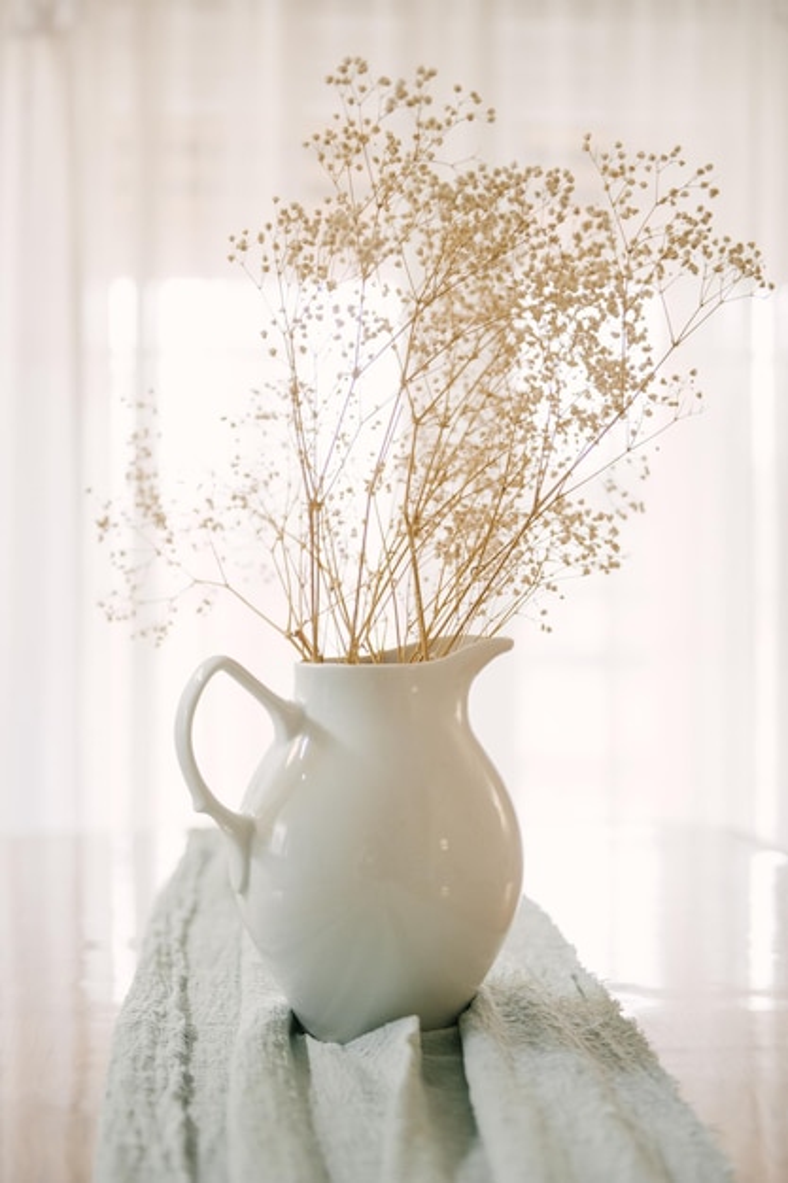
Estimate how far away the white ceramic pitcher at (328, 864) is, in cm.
83.8
